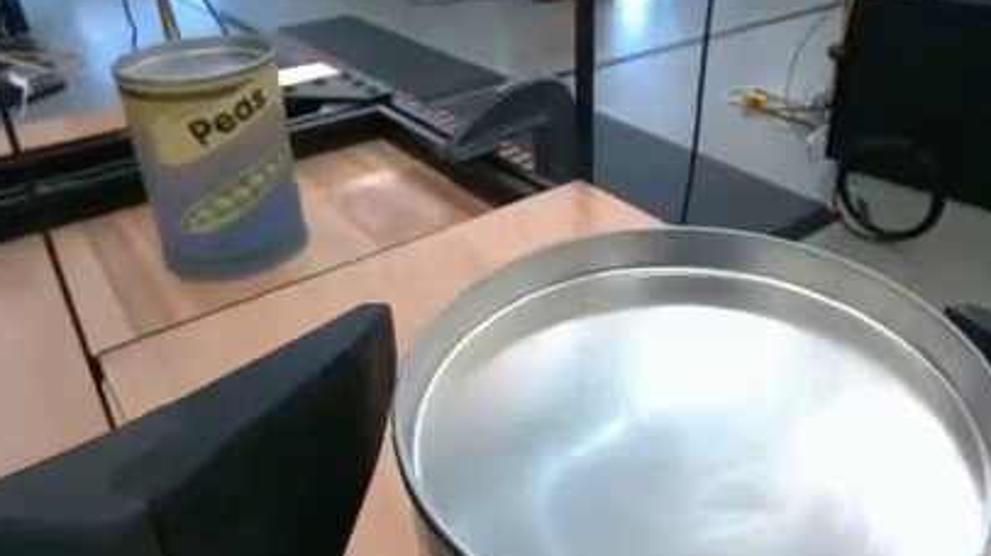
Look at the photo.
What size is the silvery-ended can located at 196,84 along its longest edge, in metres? Maybe 0.110 metres.
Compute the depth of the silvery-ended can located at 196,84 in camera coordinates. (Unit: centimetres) The depth is 33.3 centimetres.
